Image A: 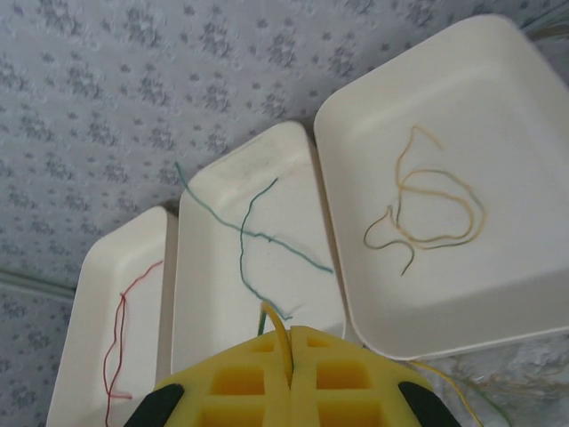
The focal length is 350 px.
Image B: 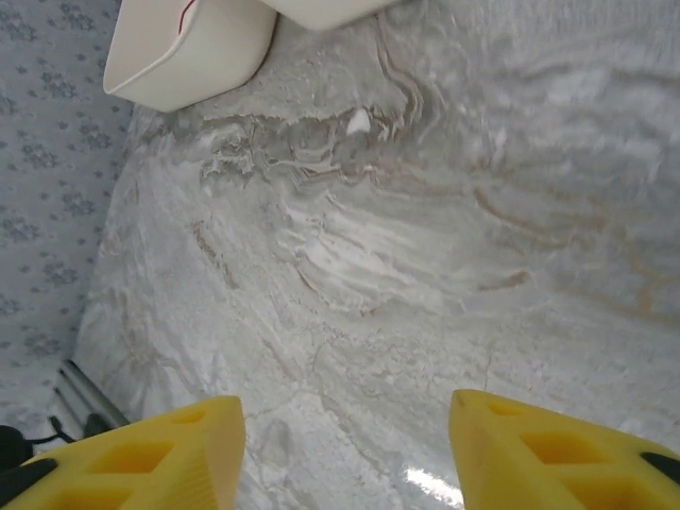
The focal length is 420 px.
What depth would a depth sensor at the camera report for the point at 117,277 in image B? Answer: The camera sees the point at 117,277 in image B at a depth of 555mm.
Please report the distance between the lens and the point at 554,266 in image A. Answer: The distance from the camera to the point at 554,266 in image A is 329mm.
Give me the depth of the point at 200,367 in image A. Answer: The camera sees the point at 200,367 in image A at a depth of 71mm.
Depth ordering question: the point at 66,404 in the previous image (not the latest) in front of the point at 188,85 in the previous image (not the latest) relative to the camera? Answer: no
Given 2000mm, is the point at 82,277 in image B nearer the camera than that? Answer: yes
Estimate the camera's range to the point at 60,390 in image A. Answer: In camera coordinates, the point at 60,390 in image A has a depth of 576mm.
